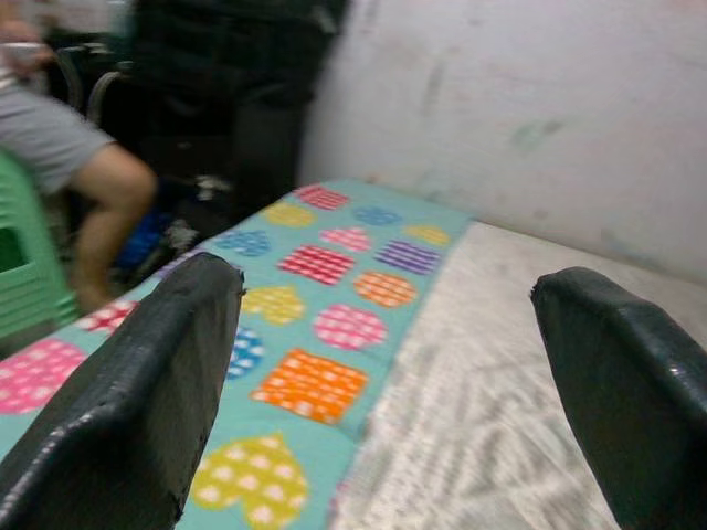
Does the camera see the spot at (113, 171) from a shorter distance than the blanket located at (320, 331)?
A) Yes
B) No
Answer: B
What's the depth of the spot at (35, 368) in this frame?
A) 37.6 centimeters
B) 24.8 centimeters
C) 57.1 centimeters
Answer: C
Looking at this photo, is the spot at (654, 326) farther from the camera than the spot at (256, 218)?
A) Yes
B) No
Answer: B
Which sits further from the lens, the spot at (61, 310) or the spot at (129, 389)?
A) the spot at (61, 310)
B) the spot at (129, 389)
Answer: A
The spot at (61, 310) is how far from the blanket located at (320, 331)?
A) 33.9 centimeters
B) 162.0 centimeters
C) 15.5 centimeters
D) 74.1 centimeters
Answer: D
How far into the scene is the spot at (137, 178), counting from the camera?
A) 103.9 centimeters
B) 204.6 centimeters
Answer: A
